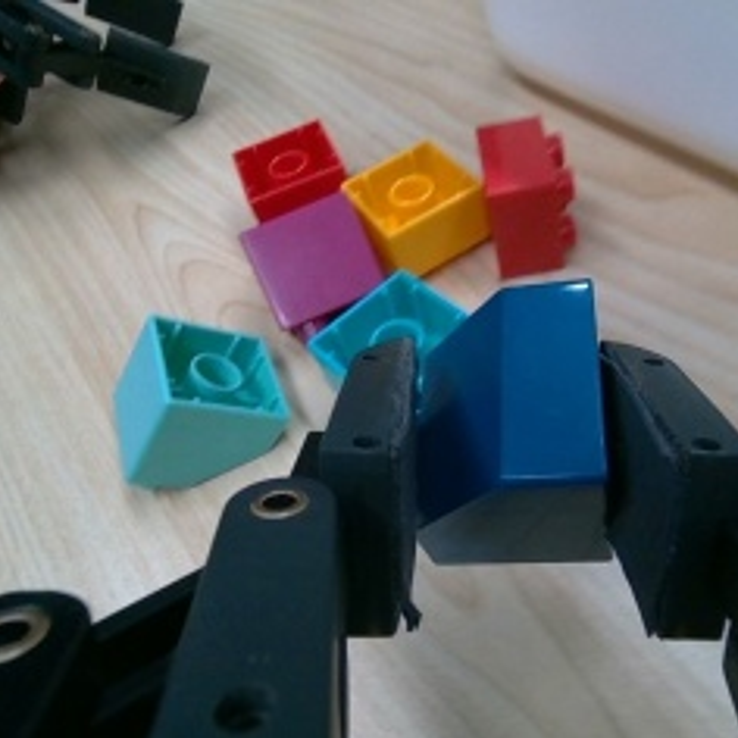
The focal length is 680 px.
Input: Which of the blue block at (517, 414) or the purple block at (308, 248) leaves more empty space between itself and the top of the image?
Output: the blue block
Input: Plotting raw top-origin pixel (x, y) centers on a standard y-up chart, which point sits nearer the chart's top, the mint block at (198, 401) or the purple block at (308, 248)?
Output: the mint block
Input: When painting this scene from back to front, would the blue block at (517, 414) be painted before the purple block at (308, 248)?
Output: no
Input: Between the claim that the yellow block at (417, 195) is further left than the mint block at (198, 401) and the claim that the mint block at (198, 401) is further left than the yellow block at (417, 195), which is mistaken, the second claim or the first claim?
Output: the first claim
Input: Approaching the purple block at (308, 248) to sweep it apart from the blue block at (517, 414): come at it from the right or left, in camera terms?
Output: right
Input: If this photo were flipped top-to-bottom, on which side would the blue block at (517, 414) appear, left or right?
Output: right
